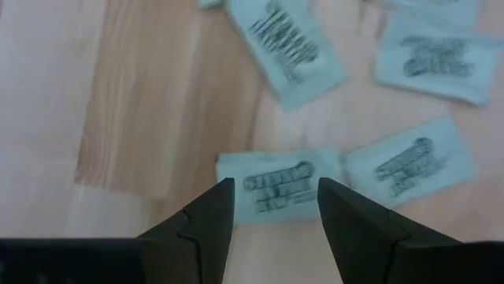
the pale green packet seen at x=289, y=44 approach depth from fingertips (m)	0.037
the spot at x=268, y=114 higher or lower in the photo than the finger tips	higher
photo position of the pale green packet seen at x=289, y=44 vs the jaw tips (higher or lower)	higher
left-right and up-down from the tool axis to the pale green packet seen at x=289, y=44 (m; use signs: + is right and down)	[0.007, -0.057]
